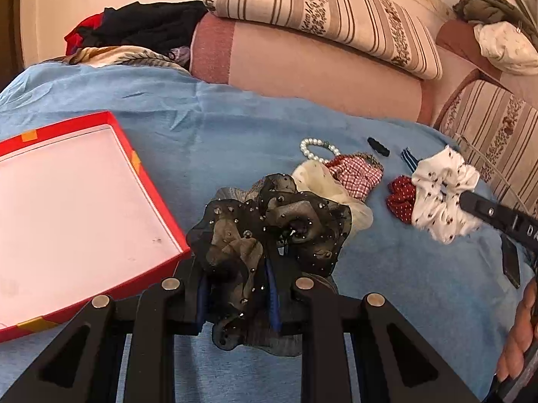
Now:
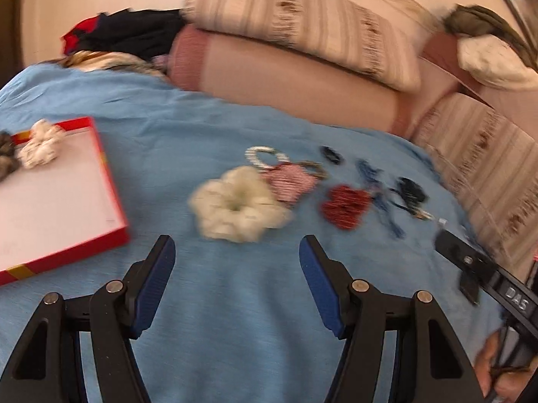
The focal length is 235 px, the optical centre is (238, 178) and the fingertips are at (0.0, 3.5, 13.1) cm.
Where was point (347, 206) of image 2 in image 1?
[411, 199]
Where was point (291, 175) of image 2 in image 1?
[354, 168]
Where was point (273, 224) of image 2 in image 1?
[360, 224]
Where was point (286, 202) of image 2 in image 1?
[358, 198]
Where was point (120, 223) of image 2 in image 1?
[175, 245]
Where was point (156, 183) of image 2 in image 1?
[204, 186]
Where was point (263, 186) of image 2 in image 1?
[333, 182]
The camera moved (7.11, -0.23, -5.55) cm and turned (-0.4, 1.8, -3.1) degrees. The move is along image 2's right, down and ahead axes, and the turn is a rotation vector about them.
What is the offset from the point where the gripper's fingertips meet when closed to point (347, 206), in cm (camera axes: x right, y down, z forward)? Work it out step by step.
Same point in image 1: (411, 199)
Lens distortion: too large to triangulate
Estimated depth ≈ 33.9 cm
Right of the camera ≈ 17.1 cm
Down from the camera ≈ 4.4 cm
Offset = (right, down, depth) - fingertips = (17.1, 4.4, 33.9) - (0.0, 3.5, 13.1) = (17.1, 0.9, 20.8) cm
Is that point where the fingertips would close? no
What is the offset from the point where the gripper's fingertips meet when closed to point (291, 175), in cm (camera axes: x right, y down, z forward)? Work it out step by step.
Same point in image 1: (354, 168)
Lens distortion: too large to triangulate
Estimated depth ≈ 35.2 cm
Right of the camera ≈ 8.1 cm
Down from the camera ≈ -0.4 cm
Offset = (right, down, depth) - fingertips = (8.1, -0.4, 35.2) - (0.0, 3.5, 13.1) = (8.1, -3.9, 22.1) cm
Is that point where the fingertips would close? no
